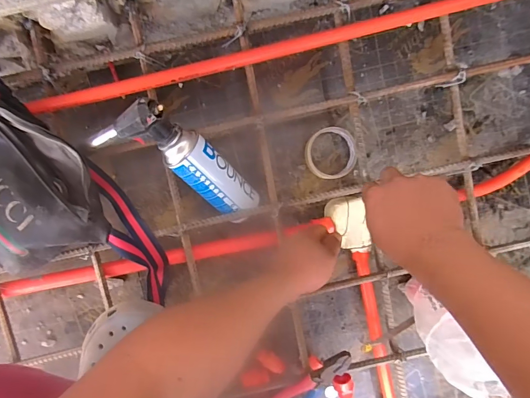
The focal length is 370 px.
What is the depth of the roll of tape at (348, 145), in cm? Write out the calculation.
Endpoints: (330, 126), (330, 180)
True size ≈ 9.3 cm
Size in the image = 180 - 126 = 54 px
Distance = focal length * true size / size in the image = 370 * 9.3 / 54 = 63.7 cm
